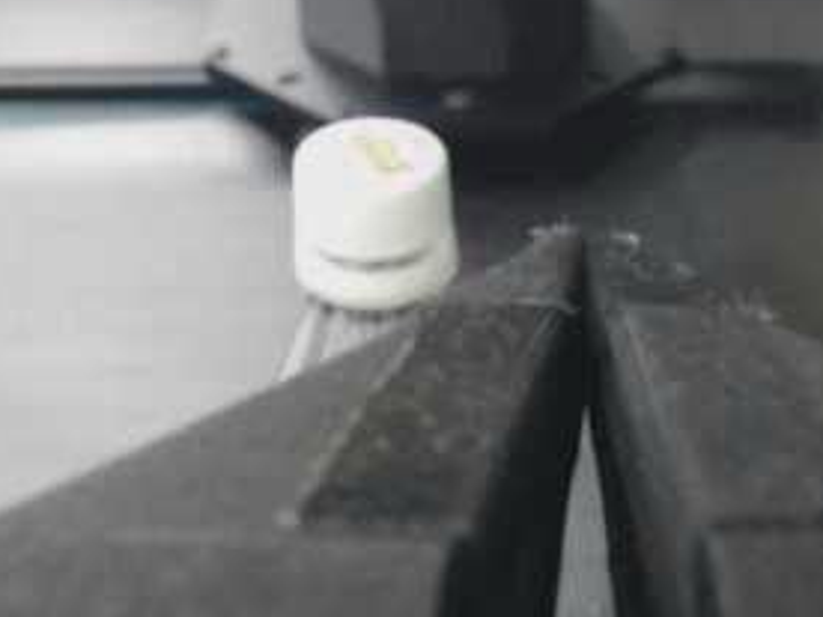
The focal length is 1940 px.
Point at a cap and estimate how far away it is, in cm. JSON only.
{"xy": [371, 201], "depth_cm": 37.4}
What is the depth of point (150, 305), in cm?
69.2
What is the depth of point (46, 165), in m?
0.779
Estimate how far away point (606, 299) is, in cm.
13.9
